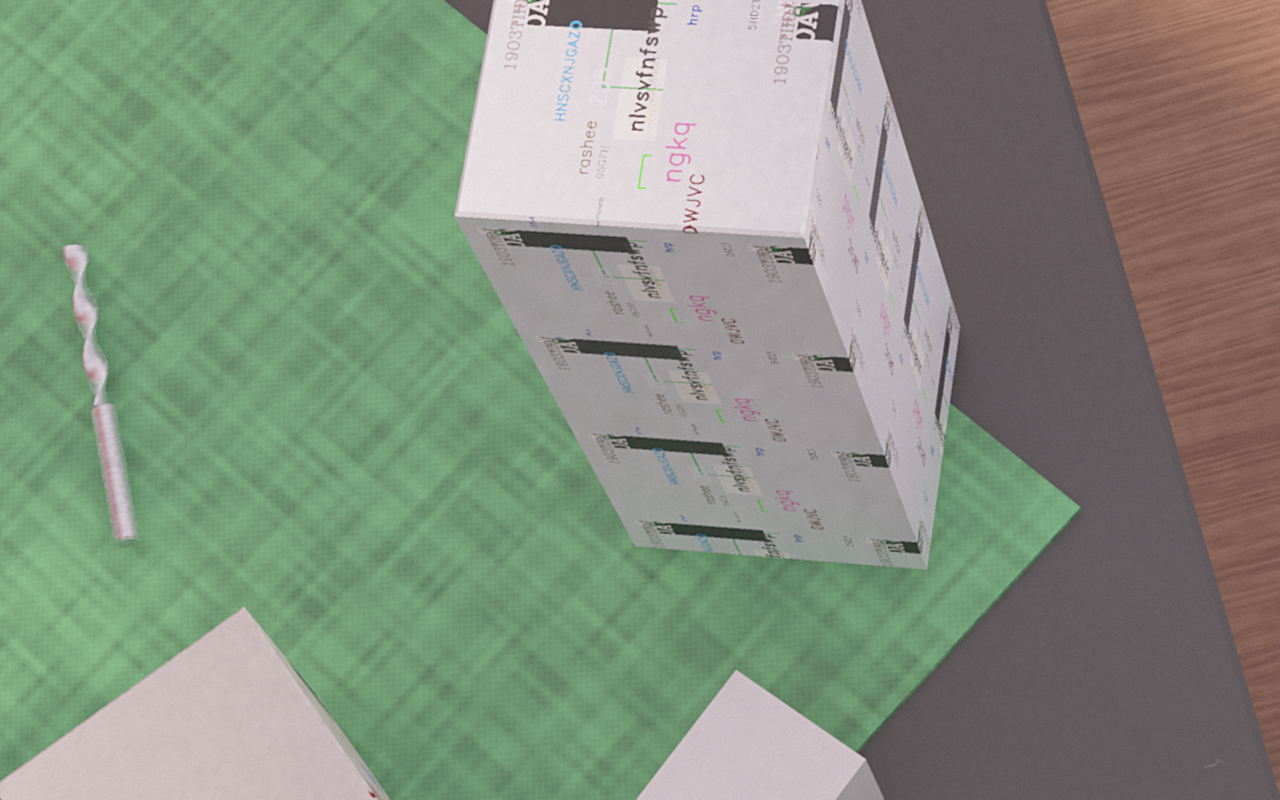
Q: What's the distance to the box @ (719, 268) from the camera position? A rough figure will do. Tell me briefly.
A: Seen from the camera, the box @ (719, 268) lies at a depth of 85cm.
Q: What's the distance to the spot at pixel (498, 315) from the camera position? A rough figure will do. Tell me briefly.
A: Seen from the camera, the spot at pixel (498, 315) lies at a depth of 105cm.
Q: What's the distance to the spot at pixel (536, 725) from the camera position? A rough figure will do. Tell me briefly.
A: Seen from the camera, the spot at pixel (536, 725) lies at a depth of 101cm.
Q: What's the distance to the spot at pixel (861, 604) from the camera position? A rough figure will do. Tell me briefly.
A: Seen from the camera, the spot at pixel (861, 604) lies at a depth of 101cm.
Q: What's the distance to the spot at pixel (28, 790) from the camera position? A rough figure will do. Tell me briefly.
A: Seen from the camera, the spot at pixel (28, 790) lies at a depth of 95cm.
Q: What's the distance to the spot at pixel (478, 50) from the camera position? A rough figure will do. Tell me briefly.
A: Seen from the camera, the spot at pixel (478, 50) lies at a depth of 108cm.
